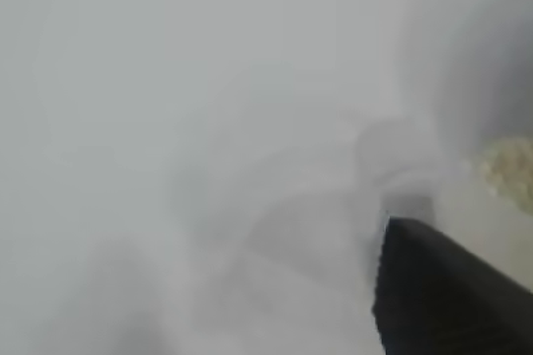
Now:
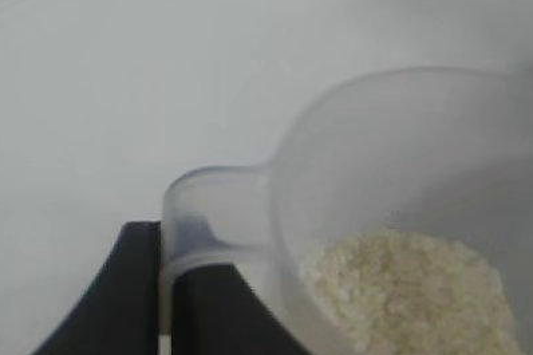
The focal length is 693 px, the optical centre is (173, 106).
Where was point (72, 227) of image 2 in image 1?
[245, 57]
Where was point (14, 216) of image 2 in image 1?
[196, 52]
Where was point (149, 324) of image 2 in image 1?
on the gripper
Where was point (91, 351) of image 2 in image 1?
on the gripper
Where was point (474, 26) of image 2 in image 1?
out of view
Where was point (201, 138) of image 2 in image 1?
out of view
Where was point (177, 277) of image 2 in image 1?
on the gripper
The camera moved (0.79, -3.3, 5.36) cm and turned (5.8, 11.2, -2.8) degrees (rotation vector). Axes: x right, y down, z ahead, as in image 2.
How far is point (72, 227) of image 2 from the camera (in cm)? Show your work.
In image 1: (245, 57)
Lens distortion: small
With the camera's turn undone = (245, 57) rotated by (-5.8, -11.2, 2.8) degrees = (110, 128)
Shift in y = 128 − 227 = -99 px
Pixels from centre = 128 − 106 = 22 px
Depth = (focal length × move down − pixels from centre × move ahead) ÷ shift = (693 × (-3.3) − 22 × 5.36) ÷ (-99) = (-2286.9 − 117.92) ÷ (-99) = -2404.82 ÷ (-99) = 24.3 cm
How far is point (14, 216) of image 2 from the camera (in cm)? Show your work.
In image 1: (196, 52)
Lens distortion: small
With the camera's turn undone = (196, 52) rotated by (-5.8, -11.2, 2.8) degrees = (61, 120)
Shift in y = 120 − 216 = -96 px
Pixels from centre = 120 − 106 = 14 px
Depth = (focal length × move down − pixels from centre × move ahead) ÷ shift = (693 × (-3.3) − 14 × 5.36) ÷ (-96) = (-2286.9 − 75.04) ÷ (-96) = -2361.94 ÷ (-96) = 24.6 cm
